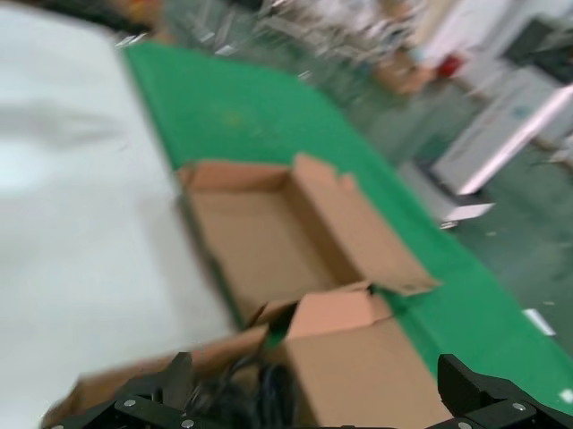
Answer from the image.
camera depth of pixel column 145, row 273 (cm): 41
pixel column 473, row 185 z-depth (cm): 241
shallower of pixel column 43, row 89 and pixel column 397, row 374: pixel column 397, row 374
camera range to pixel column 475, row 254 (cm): 260
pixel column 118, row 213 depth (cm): 46
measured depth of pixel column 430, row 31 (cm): 591
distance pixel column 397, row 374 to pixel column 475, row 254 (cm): 249
